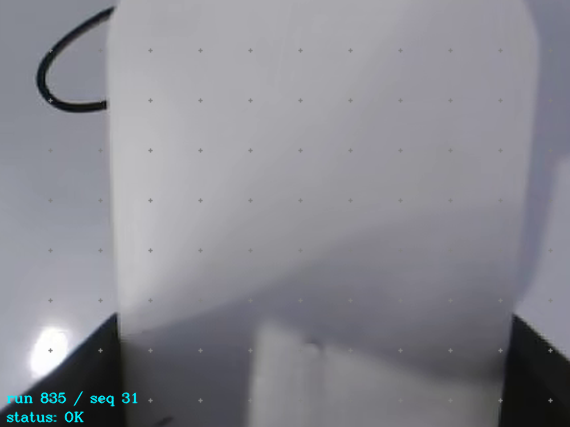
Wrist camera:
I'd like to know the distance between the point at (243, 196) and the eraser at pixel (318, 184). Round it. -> Looks like 1 centimetre.
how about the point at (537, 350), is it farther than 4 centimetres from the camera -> Yes
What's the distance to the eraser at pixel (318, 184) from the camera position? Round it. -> I'd say 9 centimetres.
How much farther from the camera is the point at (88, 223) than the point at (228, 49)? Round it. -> By about 9 centimetres.
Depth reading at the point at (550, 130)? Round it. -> Maybe 17 centimetres.
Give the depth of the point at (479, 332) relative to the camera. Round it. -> It's about 10 centimetres away.
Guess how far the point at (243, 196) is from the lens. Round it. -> That's 9 centimetres.
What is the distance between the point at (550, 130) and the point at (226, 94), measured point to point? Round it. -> My estimate is 11 centimetres.
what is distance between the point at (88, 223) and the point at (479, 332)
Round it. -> 12 centimetres
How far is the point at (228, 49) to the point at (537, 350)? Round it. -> roughly 6 centimetres
